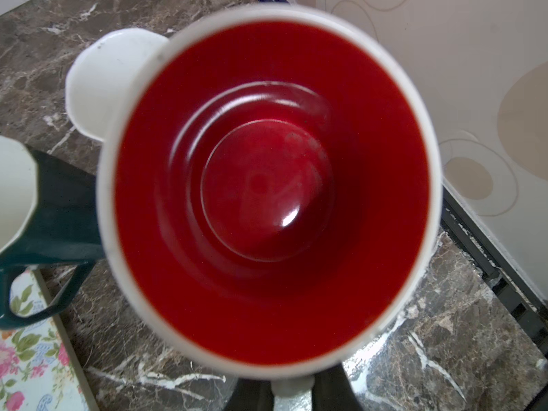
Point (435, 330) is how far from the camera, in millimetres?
216 mm
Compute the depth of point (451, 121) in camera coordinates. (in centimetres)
23.8 cm
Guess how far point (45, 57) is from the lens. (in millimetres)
320 mm
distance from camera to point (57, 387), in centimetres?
23.4 cm
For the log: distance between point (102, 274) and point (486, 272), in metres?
0.414 m
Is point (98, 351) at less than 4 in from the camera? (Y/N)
N
